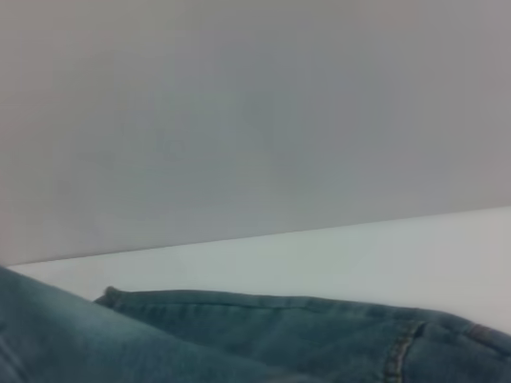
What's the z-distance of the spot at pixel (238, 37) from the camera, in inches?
about 17 inches
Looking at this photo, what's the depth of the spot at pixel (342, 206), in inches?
about 20 inches
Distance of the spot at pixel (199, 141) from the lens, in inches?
about 21 inches
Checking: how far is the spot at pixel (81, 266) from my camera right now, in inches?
about 30 inches
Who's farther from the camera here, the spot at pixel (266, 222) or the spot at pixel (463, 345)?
the spot at pixel (266, 222)
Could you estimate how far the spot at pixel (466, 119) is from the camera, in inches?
about 16 inches
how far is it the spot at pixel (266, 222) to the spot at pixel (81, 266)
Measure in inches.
about 13 inches
